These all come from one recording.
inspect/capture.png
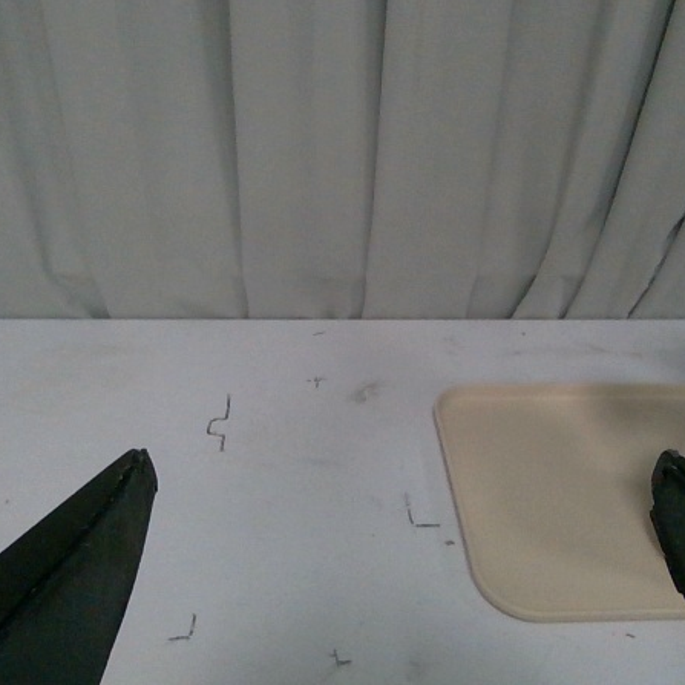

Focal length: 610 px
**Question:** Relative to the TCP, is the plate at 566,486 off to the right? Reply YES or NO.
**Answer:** YES

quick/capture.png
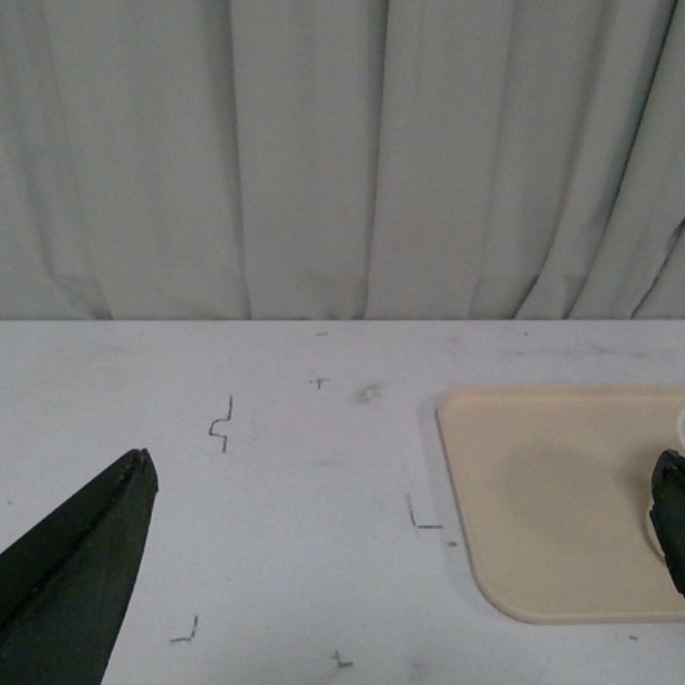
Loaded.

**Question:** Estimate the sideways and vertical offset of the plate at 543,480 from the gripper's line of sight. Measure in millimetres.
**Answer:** right 144mm, then down 251mm

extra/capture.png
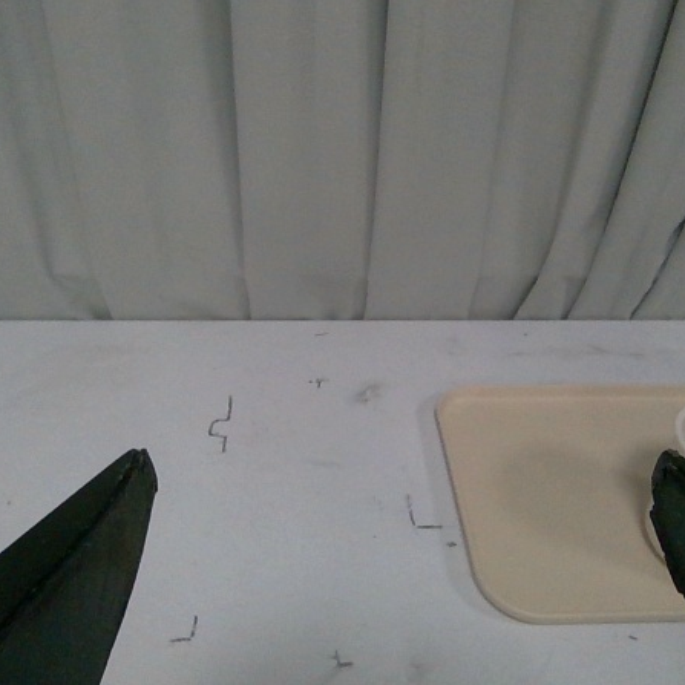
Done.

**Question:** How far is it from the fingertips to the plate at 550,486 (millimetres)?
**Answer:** approximately 382mm

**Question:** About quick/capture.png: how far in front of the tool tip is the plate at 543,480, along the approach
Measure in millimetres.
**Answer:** approximately 252mm

